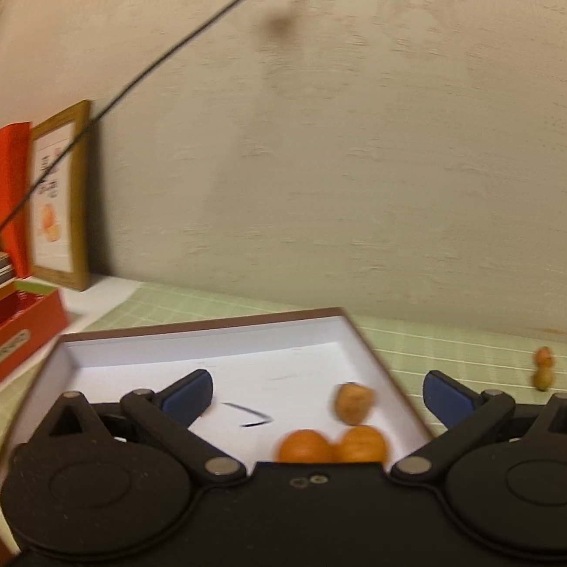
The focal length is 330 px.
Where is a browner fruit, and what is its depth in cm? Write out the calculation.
Location: (353, 403)
Edge pixels: (343, 423), (361, 384)
Apparent size = √((361 − 343)² + (423 − 384)²) = 43 px
Real size ≈ 3.5 cm
Distance = focal length × real size / apparent size = 330 × 3.5 / 43 = 26.9 cm
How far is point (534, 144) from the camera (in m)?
0.31
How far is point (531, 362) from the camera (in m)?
0.34
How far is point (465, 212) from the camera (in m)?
0.37
